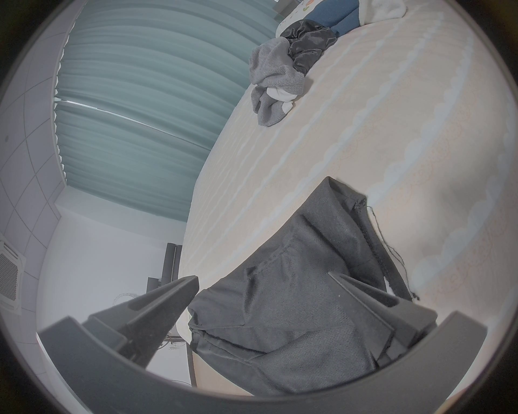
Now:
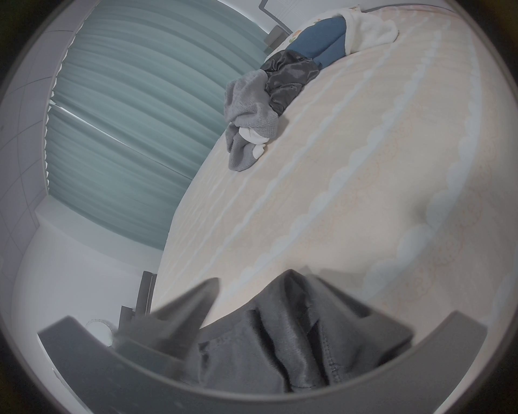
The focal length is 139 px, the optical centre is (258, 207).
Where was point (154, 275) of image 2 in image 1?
[179, 245]
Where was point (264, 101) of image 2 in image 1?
[289, 64]
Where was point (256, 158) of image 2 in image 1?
[285, 112]
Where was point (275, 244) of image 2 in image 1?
[312, 169]
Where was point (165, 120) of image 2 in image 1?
[179, 94]
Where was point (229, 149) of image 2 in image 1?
[256, 110]
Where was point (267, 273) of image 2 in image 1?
[307, 191]
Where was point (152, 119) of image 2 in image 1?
[166, 95]
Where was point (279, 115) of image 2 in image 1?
[304, 75]
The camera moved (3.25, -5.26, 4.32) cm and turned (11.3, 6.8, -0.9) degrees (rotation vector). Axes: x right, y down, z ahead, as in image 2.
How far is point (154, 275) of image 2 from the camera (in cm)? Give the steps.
Match in image 1: (179, 245)
Lens distortion: too large to triangulate
Depth by eye ≈ 179.2 cm
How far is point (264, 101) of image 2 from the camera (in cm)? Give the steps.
Match in image 1: (289, 64)
Lens distortion: too large to triangulate
Depth by eye ≈ 25.2 cm
